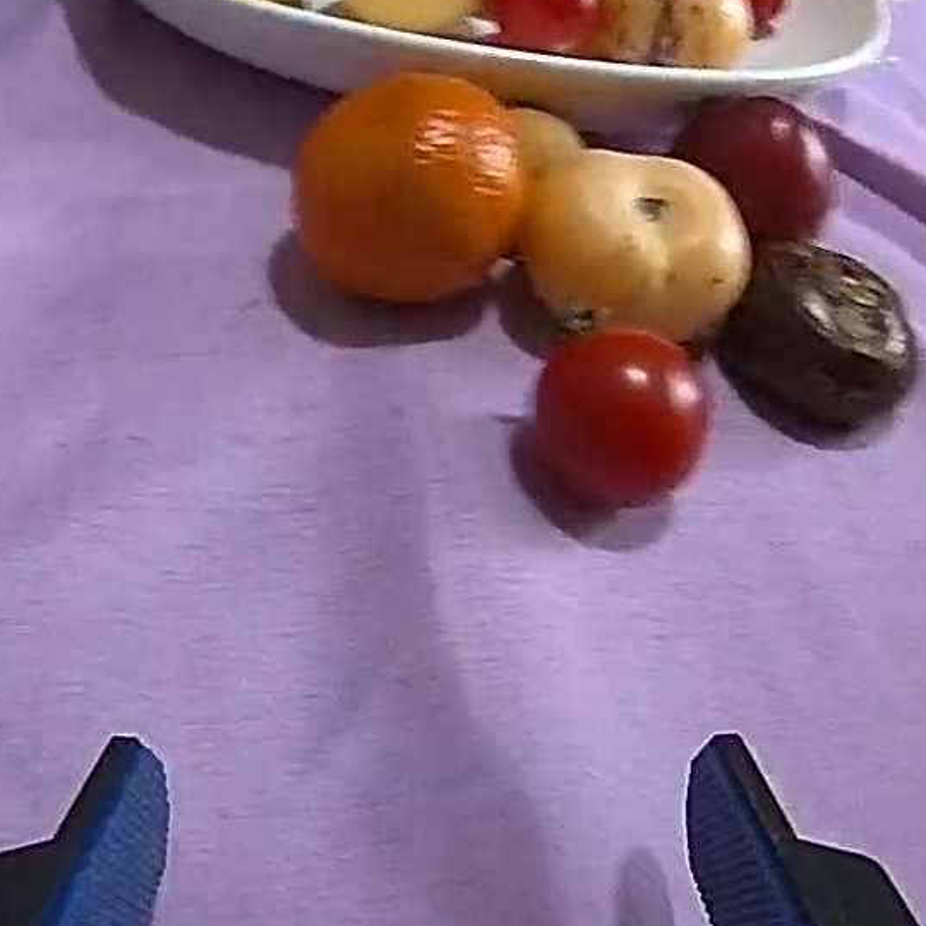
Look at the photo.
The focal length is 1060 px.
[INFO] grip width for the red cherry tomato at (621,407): 3 cm
